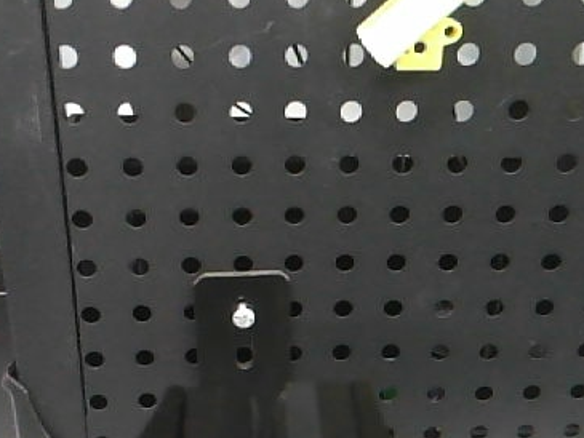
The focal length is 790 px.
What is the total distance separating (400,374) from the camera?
0.26m

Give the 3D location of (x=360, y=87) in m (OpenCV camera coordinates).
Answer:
(0.019, -0.037, 0.225)

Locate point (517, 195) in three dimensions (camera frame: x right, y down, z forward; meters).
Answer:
(0.068, -0.007, 0.239)

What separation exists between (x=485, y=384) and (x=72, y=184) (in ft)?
0.48

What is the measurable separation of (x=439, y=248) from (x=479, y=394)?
0.191 feet

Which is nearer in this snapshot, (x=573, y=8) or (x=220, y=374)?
(x=573, y=8)

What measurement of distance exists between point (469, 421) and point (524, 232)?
0.07 meters

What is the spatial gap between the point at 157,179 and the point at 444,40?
89 millimetres

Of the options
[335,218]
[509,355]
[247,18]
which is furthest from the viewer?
[509,355]

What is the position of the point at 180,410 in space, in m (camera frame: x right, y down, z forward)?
(-0.014, 0.024, 0.100)

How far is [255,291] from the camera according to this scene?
0.24 m

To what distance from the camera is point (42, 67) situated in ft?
0.71

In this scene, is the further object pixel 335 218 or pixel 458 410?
pixel 458 410

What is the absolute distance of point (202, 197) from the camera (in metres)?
0.23

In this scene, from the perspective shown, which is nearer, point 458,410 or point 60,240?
point 60,240

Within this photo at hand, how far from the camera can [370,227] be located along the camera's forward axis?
9.46 inches

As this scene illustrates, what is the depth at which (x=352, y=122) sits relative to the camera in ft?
0.75

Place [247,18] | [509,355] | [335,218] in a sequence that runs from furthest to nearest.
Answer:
1. [509,355]
2. [335,218]
3. [247,18]

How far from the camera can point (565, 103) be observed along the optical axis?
230 millimetres

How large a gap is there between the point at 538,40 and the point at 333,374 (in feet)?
0.39

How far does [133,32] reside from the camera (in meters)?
0.21

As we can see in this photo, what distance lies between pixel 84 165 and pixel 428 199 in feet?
0.34

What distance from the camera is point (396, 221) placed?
24.4cm
